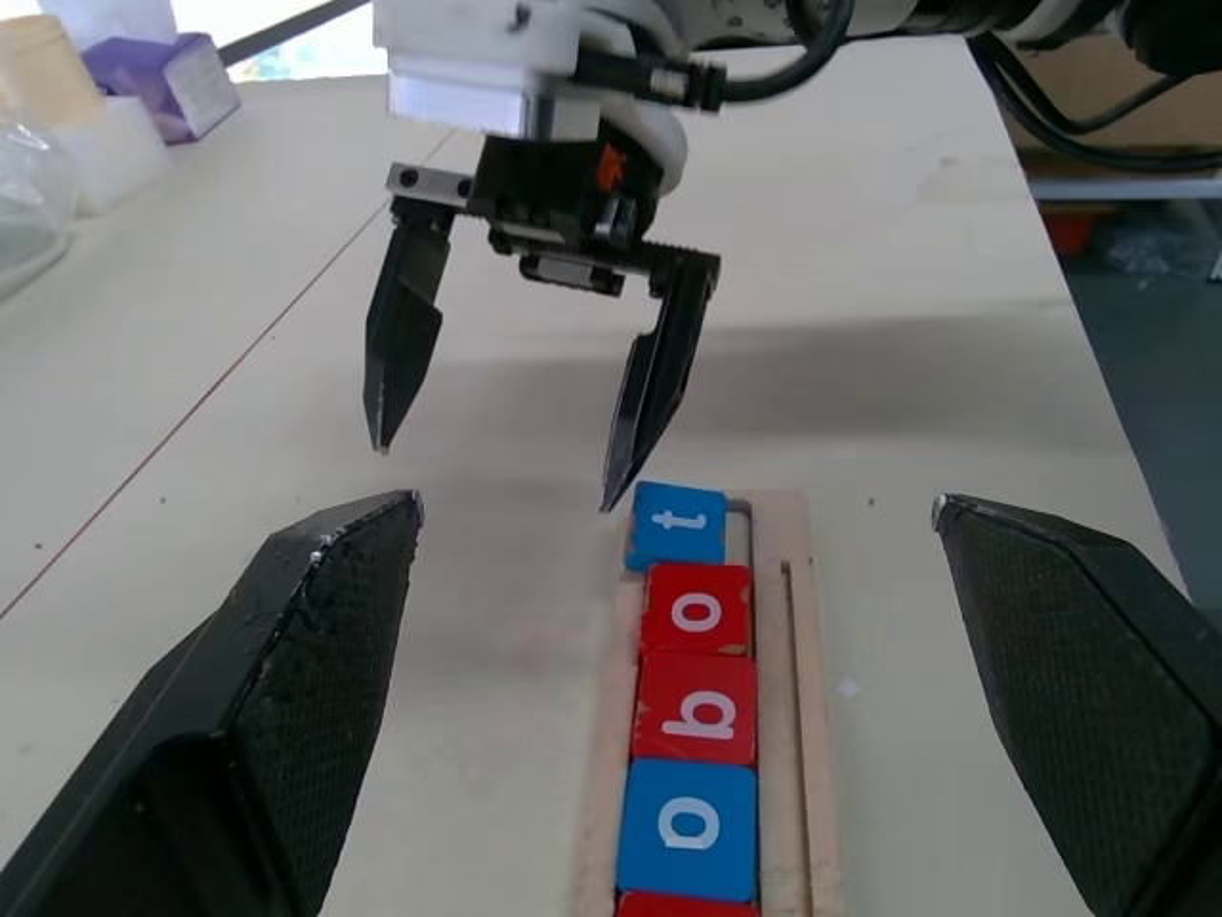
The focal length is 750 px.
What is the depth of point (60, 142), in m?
0.46
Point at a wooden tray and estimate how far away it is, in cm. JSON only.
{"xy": [808, 631], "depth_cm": 21.5}
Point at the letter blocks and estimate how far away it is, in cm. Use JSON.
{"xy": [695, 679], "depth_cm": 20.5}
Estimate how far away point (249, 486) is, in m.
0.28
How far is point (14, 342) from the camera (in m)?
0.38
